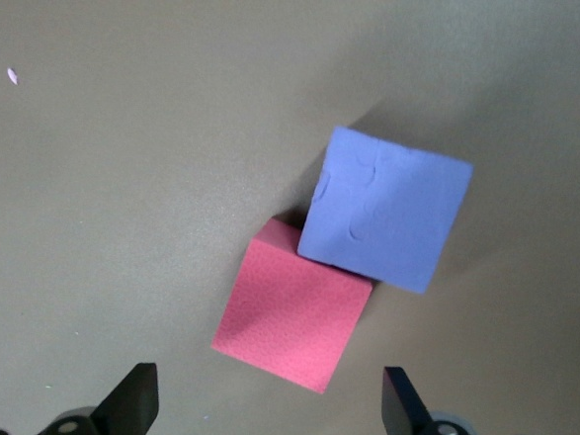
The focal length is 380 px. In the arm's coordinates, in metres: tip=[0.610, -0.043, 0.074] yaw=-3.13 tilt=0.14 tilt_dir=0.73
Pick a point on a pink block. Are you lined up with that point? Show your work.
Pink block: at (294, 308)
Going straight down, the gripper lands at: (277, 362)
Error right in the image ≈ 0.009 m
Error up in the image ≈ 0.027 m
Image right, in the arm's axes = (cos(yaw), sin(yaw)) = (cos(-3.13), sin(-3.13)) = (-1.000, -0.012)
Image up, in the arm's axes = (-sin(yaw), cos(yaw)) = (0.012, -1.000)
Move = error right * image right + error up * image up = 0.009 * (-1.000, -0.012) + 0.027 * (0.012, -1.000) = (-0.009, -0.027) m
Goal = tip + move = (0.610, -0.043) + (-0.009, -0.027) = (0.601, -0.070) m
Distance to move = sqrt((-0.009)^2 + (-0.027)^2) = 0.028 m
Lined up (within 0.02 m)? 0.028 >= 0.02, so no
